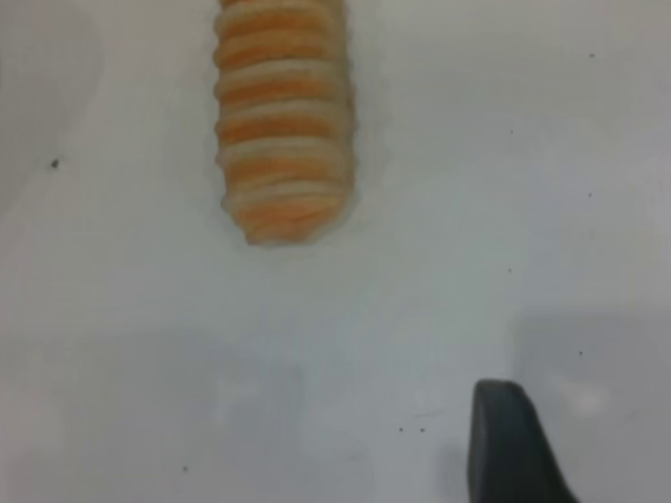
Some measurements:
**Question:** What's the depth of the bread @ [284, 107] in this frame? Use a full sentence.
**Answer:** Measured from the camera, the bread @ [284, 107] is 31.7 centimetres away.

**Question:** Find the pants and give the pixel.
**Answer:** I can't tell, because I don't see any pants.

